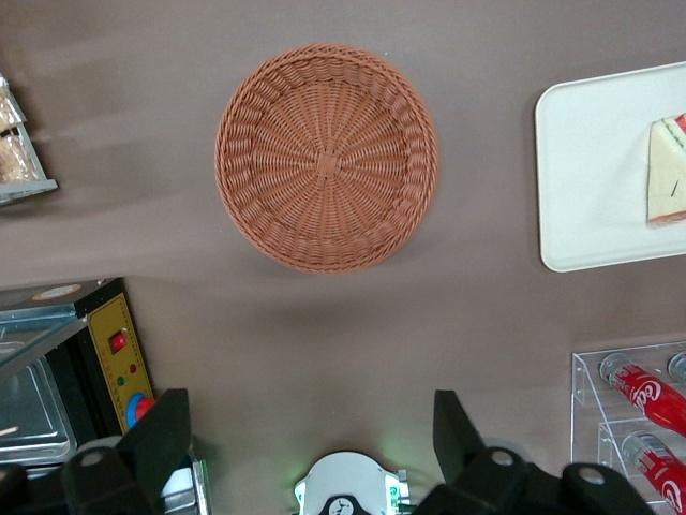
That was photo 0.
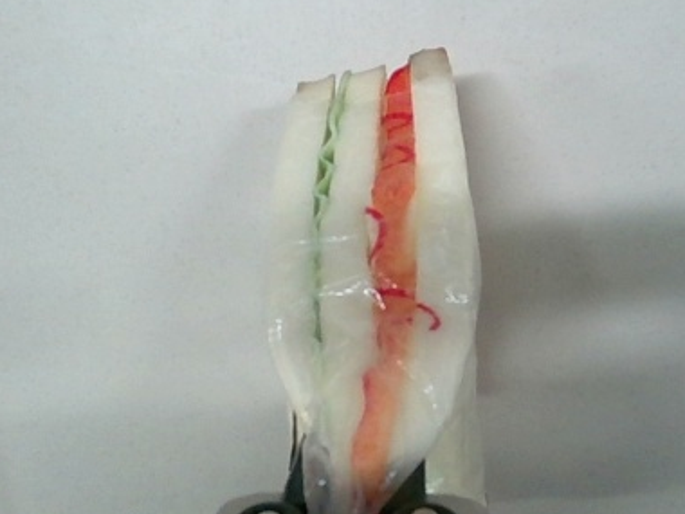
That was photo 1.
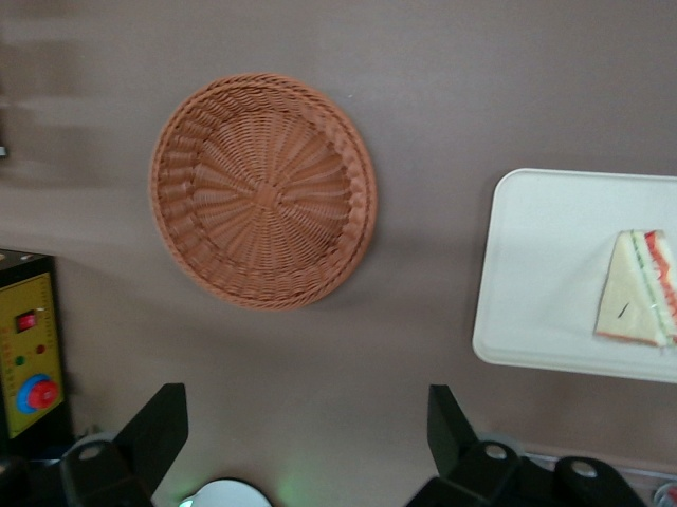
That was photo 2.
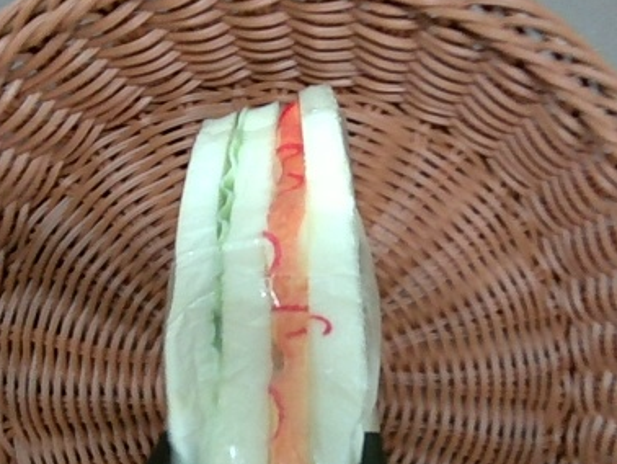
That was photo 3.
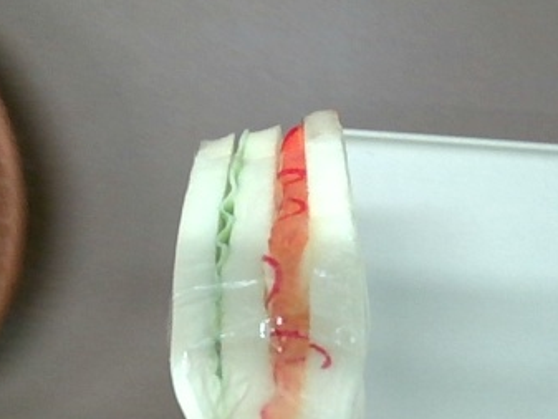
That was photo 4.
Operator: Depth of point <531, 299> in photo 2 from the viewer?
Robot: 54.5 cm
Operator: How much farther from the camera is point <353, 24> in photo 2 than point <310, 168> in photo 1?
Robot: 32.2 cm
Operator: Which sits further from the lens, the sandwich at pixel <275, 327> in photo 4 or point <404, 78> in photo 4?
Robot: Point <404, 78> in photo 4
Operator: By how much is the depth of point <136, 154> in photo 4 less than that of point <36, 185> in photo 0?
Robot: 15.2 cm
